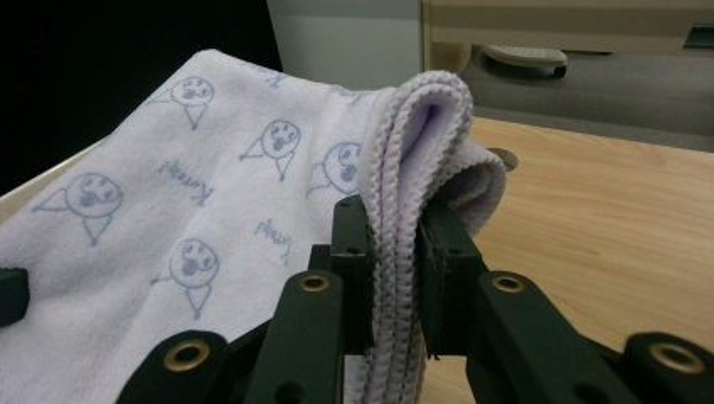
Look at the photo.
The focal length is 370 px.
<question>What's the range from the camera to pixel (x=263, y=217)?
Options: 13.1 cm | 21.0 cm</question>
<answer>13.1 cm</answer>
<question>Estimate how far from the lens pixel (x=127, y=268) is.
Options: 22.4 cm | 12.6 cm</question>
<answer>12.6 cm</answer>
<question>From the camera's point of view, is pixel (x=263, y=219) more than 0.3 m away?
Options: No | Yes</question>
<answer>No</answer>
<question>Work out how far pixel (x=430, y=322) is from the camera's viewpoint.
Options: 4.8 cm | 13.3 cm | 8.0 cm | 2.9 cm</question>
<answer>8.0 cm</answer>
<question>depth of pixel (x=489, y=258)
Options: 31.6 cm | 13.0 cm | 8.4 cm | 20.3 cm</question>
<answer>31.6 cm</answer>
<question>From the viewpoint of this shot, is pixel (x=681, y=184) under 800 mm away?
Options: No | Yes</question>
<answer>Yes</answer>
